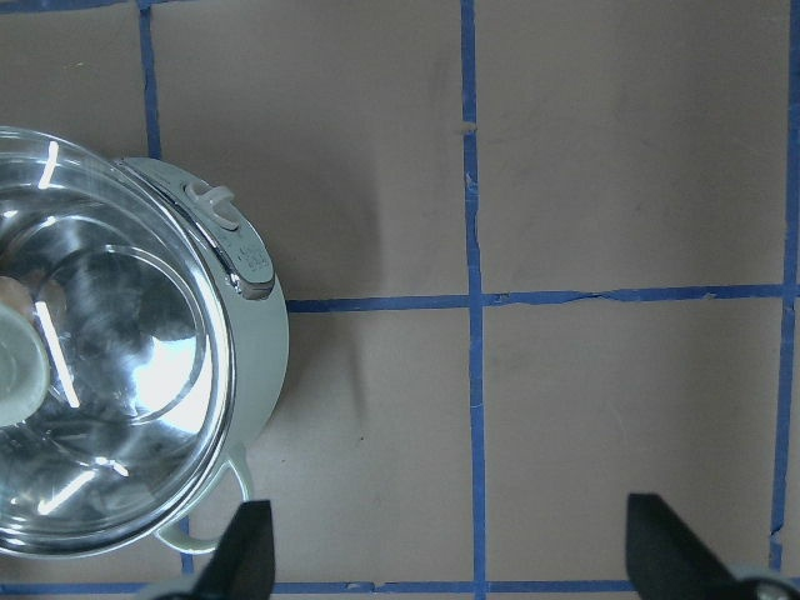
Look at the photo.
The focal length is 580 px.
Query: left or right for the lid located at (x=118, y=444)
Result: Left.
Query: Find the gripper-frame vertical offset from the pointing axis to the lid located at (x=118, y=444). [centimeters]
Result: 7.0 centimeters down.
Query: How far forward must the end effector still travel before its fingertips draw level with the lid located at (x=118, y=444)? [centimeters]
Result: Approximately 25.3 centimeters.
